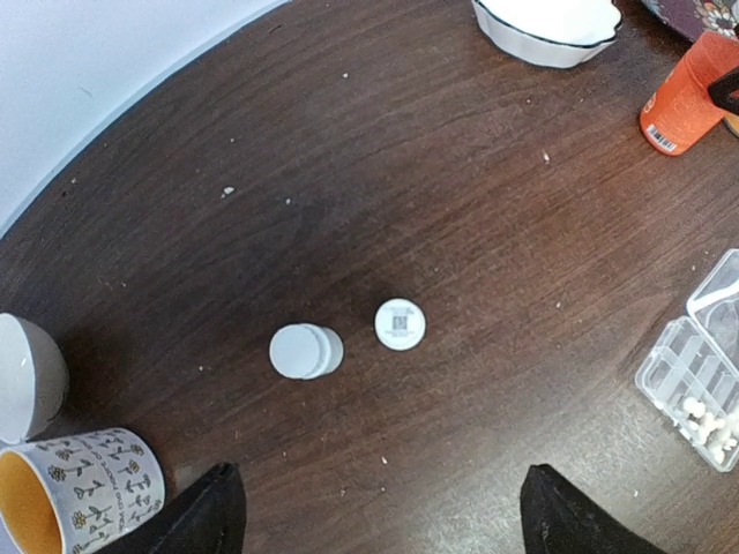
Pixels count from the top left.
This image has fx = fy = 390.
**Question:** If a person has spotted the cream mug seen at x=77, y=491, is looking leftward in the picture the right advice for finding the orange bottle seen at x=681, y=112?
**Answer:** no

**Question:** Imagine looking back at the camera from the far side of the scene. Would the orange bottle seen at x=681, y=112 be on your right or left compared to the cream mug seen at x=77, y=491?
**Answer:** left

